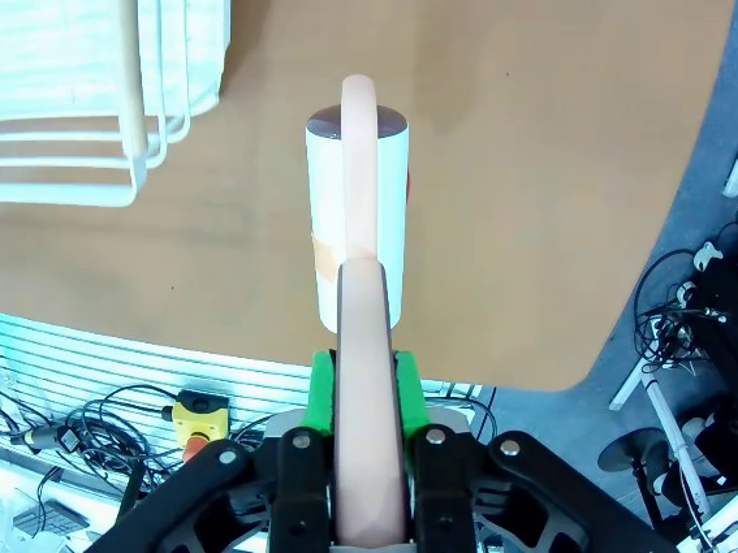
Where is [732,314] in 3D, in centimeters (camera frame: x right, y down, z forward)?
(112.1, 11.5, 114.9)

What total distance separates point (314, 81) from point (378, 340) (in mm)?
268

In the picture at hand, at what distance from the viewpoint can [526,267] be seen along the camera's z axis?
1.410 feet

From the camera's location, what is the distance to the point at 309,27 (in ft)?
1.039

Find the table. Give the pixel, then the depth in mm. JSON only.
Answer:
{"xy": [539, 154], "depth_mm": 368}

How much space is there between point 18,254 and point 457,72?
0.488m

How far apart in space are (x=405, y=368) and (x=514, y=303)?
0.339m

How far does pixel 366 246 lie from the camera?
171 mm

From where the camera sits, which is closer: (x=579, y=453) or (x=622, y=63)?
(x=622, y=63)

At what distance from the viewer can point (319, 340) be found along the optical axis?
478mm

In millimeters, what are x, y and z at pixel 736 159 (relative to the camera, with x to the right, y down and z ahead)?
(1125, -361, 1103)

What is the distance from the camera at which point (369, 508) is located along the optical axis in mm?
94

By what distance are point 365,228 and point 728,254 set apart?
65.52 inches

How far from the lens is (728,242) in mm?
1265

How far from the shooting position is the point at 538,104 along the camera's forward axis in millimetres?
344

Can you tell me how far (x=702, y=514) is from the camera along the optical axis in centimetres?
99.9

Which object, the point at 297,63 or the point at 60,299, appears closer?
the point at 297,63

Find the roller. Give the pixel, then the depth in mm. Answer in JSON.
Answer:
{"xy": [358, 219], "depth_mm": 169}

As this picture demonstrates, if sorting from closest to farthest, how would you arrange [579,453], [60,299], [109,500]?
[60,299] → [109,500] → [579,453]
